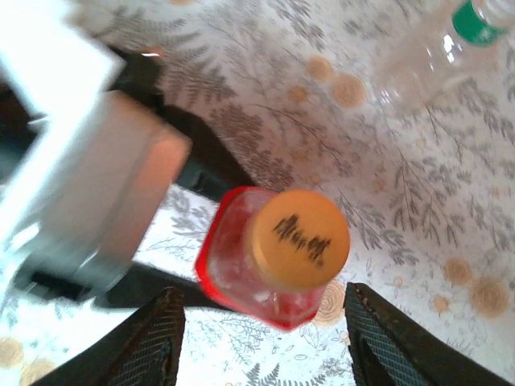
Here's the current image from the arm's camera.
Query: If the robot picked up the red bottle at x=274, y=248 and carried it to the slim bottle at x=453, y=44, would that object end up farther from the camera or closer to it than where it started?
Result: farther
Query: right or left: where does the gold-orange cap at x=299, y=240 have to go to get to the slim bottle at x=453, y=44?
Result: right
Query: With the slim bottle at x=453, y=44 as the goal, is the required motion of the red bottle at x=274, y=248 to the left or to the right in the image?
Result: right
Query: Ignoring horizontal offset, is the slim bottle at x=453, y=44 down or up from the gold-orange cap at x=299, y=240 in the frame?
Result: up
Query: Which way in the image, up or down, should the robot move the slim bottle at x=453, y=44 to put it at the red bottle at x=274, y=248?
Result: down
Query: If the gripper picked up the gold-orange cap at x=299, y=240, would it bring it closer to the camera or farther from the camera to place it at the slim bottle at x=453, y=44?
Result: farther
Query: So the gripper opens to 1 centimetre. Is the gold-orange cap at x=299, y=240 narrow enough for it? Reply YES or NO.
Result: NO
